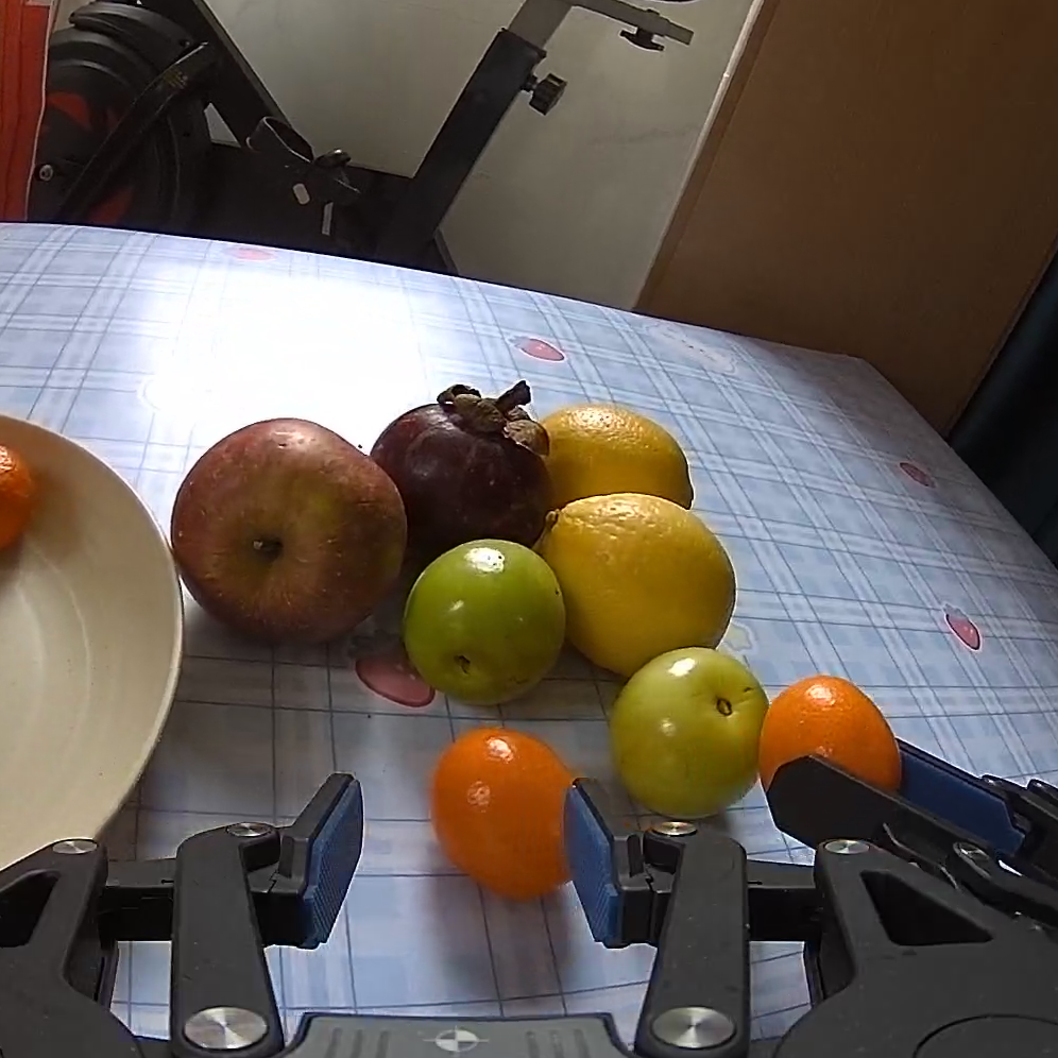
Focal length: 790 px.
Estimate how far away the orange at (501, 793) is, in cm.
19.0
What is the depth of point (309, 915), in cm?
9.7
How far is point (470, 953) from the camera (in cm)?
18.0
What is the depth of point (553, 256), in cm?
121.9
